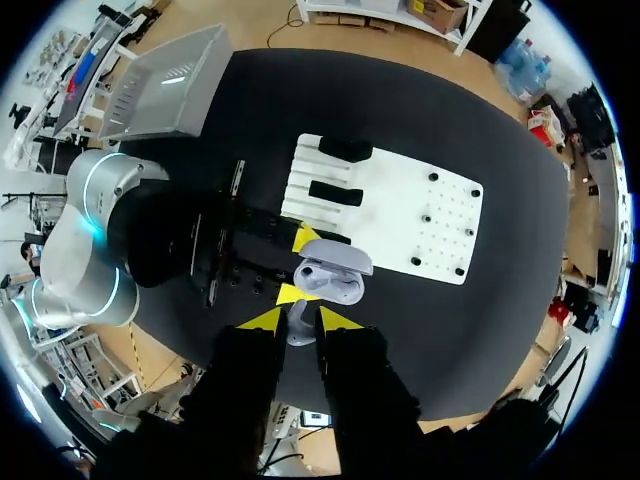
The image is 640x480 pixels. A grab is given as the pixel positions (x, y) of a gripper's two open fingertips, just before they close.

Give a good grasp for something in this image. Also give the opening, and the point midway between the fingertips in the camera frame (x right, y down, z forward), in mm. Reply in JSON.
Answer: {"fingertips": [[306, 187], [365, 202]], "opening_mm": 79, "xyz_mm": [36, -50, 269]}

